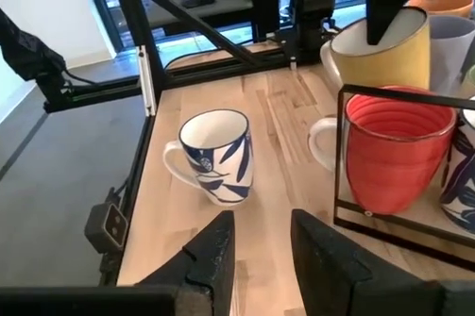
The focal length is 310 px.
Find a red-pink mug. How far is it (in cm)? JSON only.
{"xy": [398, 131], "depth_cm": 25.3}
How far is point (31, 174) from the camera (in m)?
2.16
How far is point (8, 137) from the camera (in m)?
2.67
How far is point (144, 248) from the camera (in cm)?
38.2
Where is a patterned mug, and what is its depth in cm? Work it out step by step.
Pixel: (215, 136)
Edges: (208, 111), (208, 196)
Apparent size = 196 − 111 = 85 px
Physical size ≈ 10.9 cm
Distance from the camera = focal length × physical size ÷ apparent size = 310 × 10.9 ÷ 85 = 39.8 cm
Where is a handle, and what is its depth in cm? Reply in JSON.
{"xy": [174, 145], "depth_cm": 36.5}
